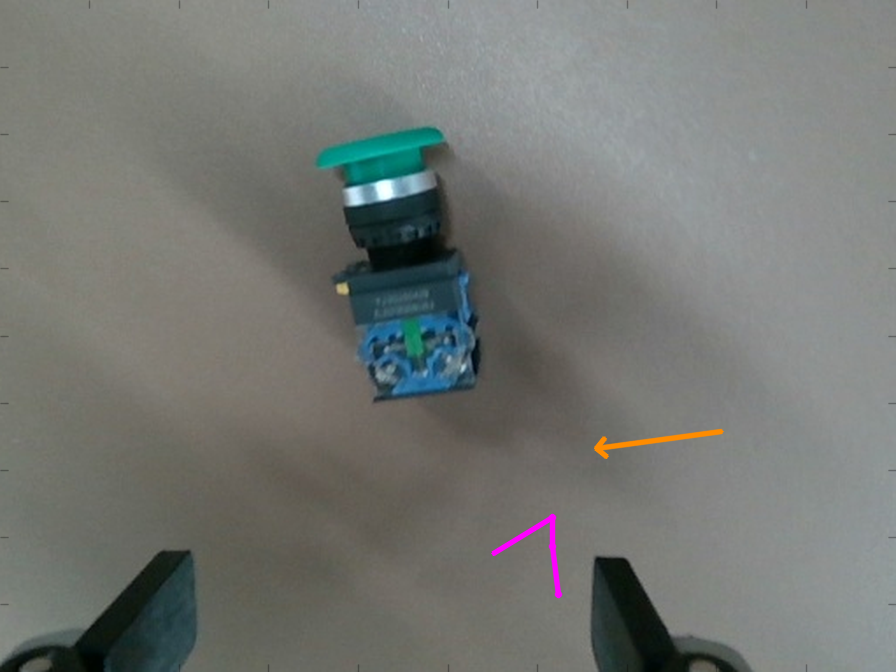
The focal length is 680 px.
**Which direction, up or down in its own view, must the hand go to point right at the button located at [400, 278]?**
Up.

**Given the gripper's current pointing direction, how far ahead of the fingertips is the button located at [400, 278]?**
~4.2 cm.

